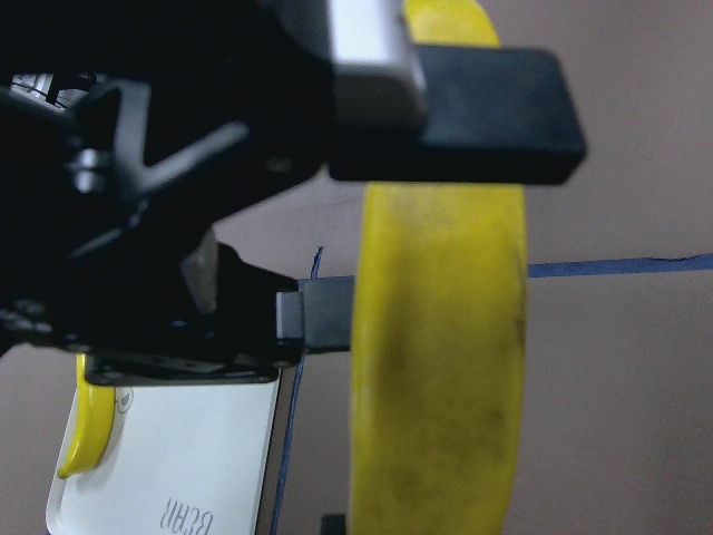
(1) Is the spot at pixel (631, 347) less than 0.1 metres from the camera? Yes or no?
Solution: no
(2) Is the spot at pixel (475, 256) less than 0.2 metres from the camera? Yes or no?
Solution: yes
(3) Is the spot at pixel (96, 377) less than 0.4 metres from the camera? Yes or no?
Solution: yes
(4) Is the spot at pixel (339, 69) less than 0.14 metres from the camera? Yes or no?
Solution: yes
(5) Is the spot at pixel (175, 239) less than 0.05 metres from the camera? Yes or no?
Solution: no
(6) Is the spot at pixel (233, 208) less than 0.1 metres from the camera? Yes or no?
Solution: yes
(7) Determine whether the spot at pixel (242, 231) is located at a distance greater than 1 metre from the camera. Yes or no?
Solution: no
